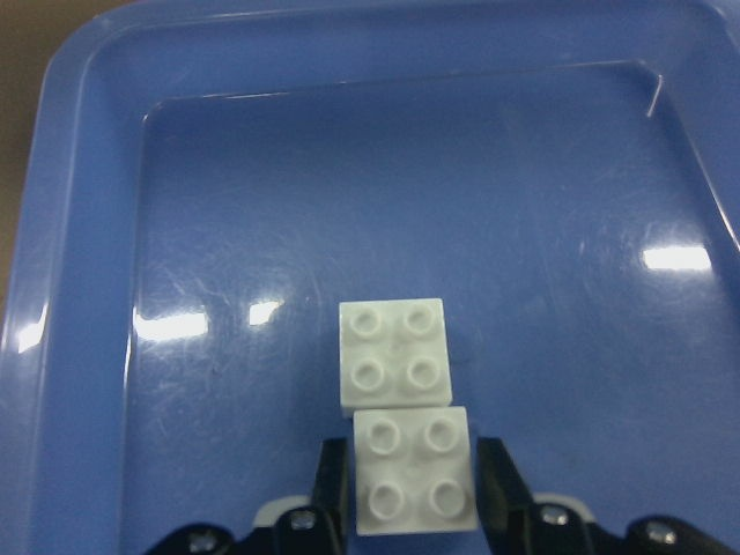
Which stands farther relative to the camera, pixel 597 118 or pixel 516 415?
pixel 597 118

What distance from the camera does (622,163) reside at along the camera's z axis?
209mm

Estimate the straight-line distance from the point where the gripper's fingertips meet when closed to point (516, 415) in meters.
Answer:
0.038

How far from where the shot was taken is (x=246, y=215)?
19.9cm

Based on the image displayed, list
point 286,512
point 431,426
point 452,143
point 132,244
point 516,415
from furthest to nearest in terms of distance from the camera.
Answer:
point 452,143, point 132,244, point 516,415, point 431,426, point 286,512

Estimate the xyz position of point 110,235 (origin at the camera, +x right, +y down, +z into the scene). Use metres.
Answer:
(-0.092, -0.013, 0.185)

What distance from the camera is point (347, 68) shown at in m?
0.220

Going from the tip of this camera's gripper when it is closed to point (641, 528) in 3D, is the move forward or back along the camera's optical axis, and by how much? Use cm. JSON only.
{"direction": "back", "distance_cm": 5.4}

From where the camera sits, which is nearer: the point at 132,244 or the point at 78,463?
the point at 78,463

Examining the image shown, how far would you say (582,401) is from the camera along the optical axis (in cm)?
17.2

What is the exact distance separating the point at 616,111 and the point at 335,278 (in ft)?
0.447

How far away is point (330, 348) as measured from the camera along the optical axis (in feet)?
0.586

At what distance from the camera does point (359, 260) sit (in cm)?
19.2

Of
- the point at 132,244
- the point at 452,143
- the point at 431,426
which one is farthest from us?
the point at 452,143

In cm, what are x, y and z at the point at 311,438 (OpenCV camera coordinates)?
(-2.0, 5.1, 16.7)

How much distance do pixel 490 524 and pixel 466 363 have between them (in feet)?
0.170

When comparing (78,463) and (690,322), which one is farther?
(690,322)

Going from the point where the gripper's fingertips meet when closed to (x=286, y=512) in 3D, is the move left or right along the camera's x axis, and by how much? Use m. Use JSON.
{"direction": "left", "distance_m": 0.030}

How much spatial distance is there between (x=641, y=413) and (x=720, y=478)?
0.094 feet

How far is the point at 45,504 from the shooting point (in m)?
0.137

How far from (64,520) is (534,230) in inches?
6.80

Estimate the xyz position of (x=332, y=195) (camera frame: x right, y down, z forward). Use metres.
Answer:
(-0.017, -0.030, 0.203)

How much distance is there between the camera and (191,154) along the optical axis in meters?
0.210

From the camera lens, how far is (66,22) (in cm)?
23.9

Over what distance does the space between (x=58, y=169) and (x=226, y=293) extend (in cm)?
6.6

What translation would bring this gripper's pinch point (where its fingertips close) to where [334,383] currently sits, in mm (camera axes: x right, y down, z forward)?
(-25, -24, 14)
